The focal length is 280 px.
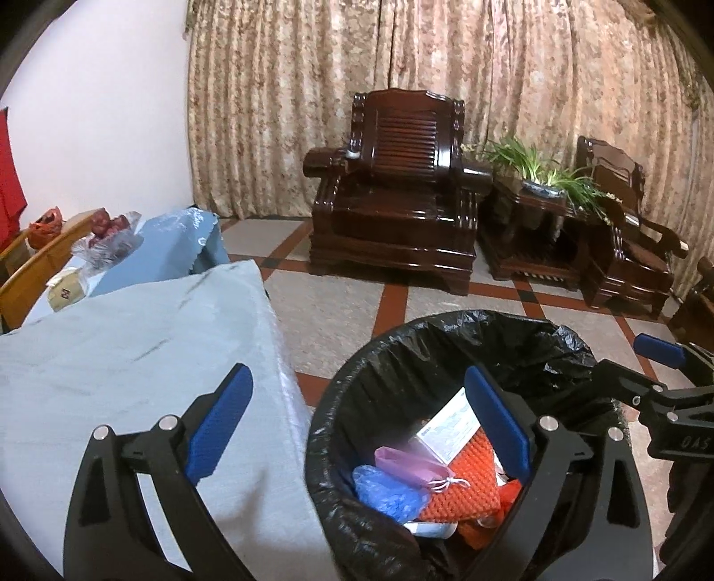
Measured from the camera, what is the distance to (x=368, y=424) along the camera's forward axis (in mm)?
272

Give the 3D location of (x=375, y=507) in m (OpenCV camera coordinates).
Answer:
(0.017, 0.220, 0.220)

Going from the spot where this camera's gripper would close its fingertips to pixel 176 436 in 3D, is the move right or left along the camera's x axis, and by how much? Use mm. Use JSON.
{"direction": "left", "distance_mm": 54}

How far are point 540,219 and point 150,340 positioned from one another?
7.215ft

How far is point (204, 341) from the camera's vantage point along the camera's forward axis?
32.8 cm

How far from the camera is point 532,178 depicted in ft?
3.877

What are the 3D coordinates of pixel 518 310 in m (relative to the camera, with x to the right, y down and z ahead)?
(0.768, 0.084, 1.171)

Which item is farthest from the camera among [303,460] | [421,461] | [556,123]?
[556,123]

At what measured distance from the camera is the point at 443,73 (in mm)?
1314

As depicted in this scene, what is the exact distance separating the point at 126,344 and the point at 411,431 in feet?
1.438

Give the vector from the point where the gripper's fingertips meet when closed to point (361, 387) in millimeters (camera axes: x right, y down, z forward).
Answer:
(2, 61, 140)

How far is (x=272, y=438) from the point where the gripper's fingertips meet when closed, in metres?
0.142

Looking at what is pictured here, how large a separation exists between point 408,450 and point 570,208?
4.831 ft

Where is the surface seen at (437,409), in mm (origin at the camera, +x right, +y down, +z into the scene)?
(104, 154, 332)

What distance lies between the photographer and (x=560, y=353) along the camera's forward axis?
26.4cm

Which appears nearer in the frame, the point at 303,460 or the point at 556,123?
the point at 303,460

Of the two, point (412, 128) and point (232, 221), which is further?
point (232, 221)

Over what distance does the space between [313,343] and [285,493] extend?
0.864 metres

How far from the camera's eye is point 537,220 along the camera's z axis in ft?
5.434

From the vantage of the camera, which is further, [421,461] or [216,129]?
[216,129]

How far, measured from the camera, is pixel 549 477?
0.044m

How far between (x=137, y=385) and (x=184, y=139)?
2.510m

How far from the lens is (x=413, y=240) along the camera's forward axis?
47.16 inches

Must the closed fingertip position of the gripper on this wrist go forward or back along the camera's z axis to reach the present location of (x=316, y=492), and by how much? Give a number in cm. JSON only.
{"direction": "forward", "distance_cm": 3.4}

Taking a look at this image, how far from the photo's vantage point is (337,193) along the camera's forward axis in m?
1.243

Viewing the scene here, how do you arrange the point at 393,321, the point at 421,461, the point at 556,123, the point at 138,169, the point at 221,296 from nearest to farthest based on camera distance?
the point at 421,461, the point at 221,296, the point at 393,321, the point at 556,123, the point at 138,169

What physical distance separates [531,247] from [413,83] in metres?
1.306
